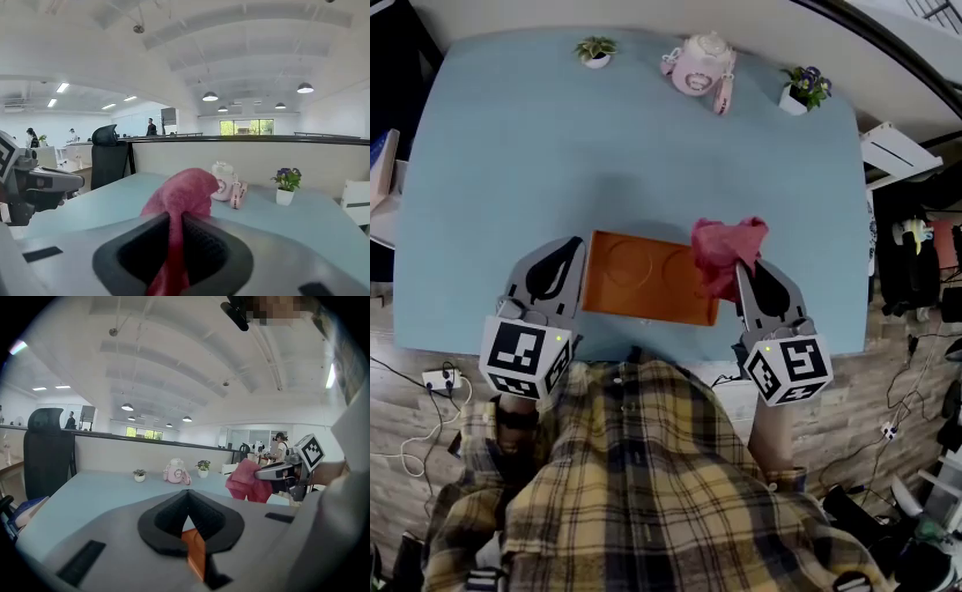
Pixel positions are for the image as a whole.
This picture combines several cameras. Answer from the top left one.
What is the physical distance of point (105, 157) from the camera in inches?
37.08

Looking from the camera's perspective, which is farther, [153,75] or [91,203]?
[153,75]

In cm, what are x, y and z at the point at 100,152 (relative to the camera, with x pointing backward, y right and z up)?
(-98.8, -76.5, -3.9)

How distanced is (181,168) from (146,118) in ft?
17.308

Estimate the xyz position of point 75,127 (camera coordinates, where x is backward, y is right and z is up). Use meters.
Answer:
(-4.313, -4.778, 0.926)

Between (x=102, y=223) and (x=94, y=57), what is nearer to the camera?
(x=102, y=223)

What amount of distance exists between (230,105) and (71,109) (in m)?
7.321

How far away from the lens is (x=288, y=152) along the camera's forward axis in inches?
20.85

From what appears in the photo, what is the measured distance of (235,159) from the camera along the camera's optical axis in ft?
2.129

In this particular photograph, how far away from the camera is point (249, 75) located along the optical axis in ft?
13.509

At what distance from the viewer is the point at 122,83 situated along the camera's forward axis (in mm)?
2882

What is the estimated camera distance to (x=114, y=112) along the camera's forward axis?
5.532 metres

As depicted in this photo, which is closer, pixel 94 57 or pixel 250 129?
pixel 94 57

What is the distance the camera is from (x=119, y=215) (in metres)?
0.401

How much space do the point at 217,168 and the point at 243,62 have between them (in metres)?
4.676

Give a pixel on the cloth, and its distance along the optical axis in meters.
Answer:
(182,191), 0.107 meters

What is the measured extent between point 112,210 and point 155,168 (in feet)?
1.551

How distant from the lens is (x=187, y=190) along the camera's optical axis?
10.8 centimetres
